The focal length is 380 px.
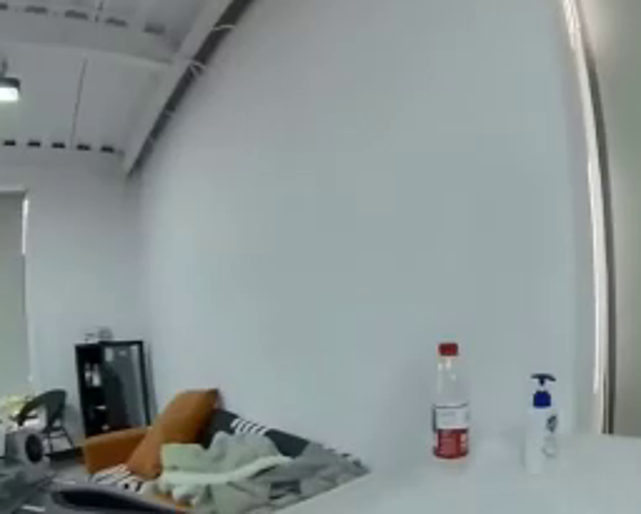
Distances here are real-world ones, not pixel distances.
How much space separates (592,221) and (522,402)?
1.297 ft

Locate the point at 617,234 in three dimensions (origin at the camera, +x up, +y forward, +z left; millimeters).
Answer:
(82, 646, -602)

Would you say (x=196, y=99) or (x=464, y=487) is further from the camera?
(x=196, y=99)

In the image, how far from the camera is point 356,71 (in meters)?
1.15

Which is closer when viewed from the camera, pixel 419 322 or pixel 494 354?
pixel 494 354

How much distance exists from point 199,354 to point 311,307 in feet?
3.78

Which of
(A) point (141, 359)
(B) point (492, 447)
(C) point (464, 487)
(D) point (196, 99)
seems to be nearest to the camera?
(C) point (464, 487)

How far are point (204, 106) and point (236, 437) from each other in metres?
1.84

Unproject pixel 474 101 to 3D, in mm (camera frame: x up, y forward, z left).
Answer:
(355, 792, -315)

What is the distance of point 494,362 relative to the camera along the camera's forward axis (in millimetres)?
670

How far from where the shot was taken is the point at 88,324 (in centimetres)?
333.9

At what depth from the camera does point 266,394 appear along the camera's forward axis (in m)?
1.44

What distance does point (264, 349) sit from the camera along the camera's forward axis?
4.791 ft

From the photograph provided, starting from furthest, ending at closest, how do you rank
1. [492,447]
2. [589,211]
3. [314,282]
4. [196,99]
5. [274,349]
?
1. [196,99]
2. [274,349]
3. [314,282]
4. [589,211]
5. [492,447]

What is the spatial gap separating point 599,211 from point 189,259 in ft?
6.85

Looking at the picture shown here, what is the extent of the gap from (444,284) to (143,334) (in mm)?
3194

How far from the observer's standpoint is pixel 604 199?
0.67 m

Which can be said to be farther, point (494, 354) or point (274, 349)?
point (274, 349)

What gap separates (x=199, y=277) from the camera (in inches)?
83.02

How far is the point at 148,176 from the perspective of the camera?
3.38 m

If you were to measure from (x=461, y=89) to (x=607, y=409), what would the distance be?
0.79 m

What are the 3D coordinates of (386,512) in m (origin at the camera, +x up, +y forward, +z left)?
(-0.325, 0.410, -0.070)

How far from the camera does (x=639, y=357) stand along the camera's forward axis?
569mm
